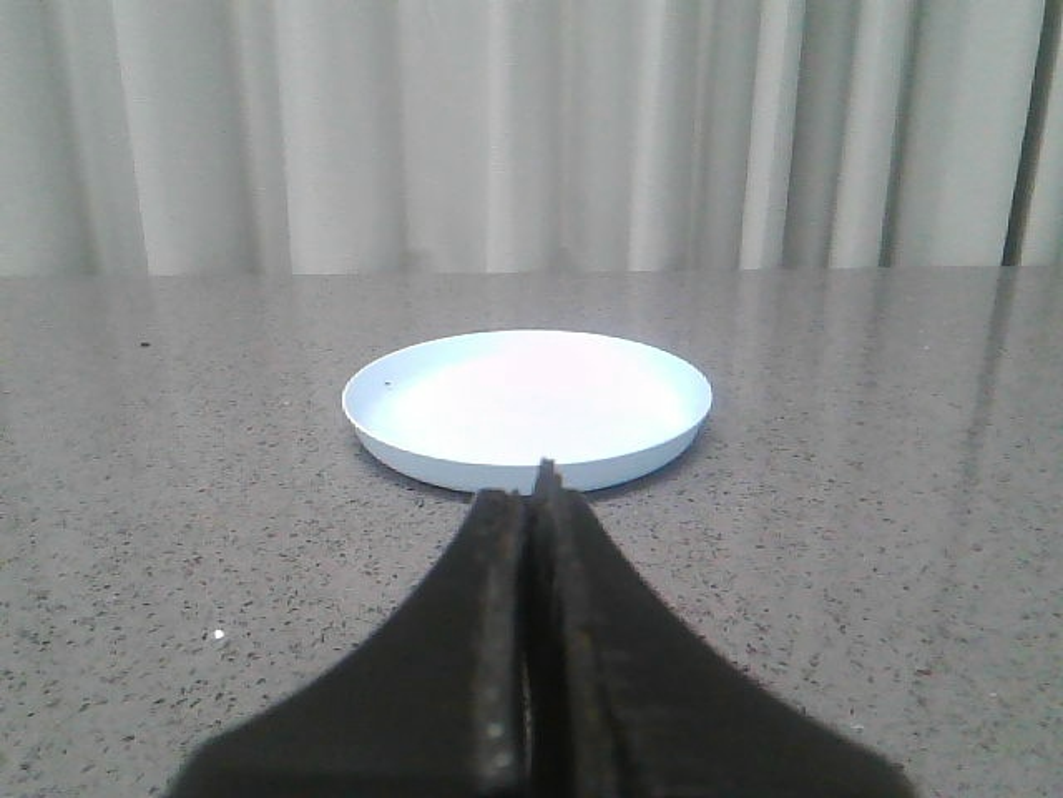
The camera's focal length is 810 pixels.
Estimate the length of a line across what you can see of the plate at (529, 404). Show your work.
Actual size ≈ 17.4 cm
Opposite edges: (346, 416), (711, 406)
Size in the image = √((711 - 346)² + (416 - 406)²) = 365 px
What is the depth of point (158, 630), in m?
0.263
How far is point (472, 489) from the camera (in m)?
0.340
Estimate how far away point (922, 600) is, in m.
0.275
